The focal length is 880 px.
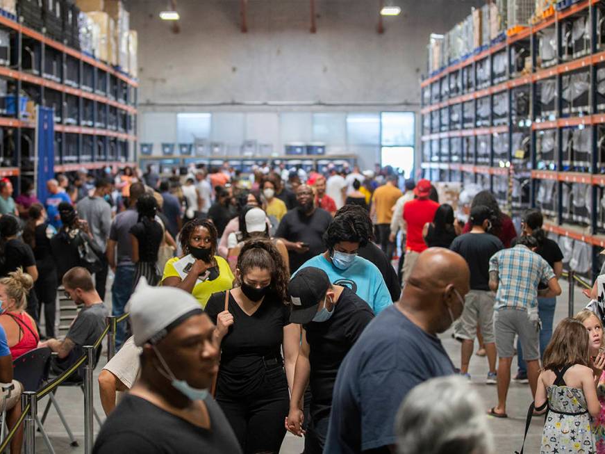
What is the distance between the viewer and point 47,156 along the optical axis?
16.4 meters

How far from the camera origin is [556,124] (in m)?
14.6

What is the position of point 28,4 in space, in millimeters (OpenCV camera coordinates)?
(-5218, -4238, 16735)

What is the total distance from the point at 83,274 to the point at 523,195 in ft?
39.1

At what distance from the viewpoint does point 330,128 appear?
112ft

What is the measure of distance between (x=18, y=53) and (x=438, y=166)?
45.8 ft

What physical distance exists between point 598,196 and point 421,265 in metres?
11.0

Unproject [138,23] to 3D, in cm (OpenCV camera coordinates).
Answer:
(-627, -778, 3360)

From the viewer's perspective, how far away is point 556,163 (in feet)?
48.8

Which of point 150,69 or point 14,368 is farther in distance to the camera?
point 150,69

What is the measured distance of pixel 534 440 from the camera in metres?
7.06

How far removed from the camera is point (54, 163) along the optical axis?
1824 centimetres

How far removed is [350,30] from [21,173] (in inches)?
771

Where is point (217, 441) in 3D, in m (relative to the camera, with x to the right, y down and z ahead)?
(-0.24, 0.60, 2.49)

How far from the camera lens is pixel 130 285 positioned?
9.60 metres

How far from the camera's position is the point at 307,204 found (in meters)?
8.59

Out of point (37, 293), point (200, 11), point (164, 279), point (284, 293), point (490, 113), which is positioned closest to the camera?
point (284, 293)

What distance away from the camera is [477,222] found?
7.96m

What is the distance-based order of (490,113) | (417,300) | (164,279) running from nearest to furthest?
(417,300) → (164,279) → (490,113)

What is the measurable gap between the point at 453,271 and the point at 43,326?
353 inches

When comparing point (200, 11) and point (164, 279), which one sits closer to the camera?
point (164, 279)

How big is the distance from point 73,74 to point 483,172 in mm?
9820

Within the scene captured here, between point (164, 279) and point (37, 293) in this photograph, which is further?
point (37, 293)
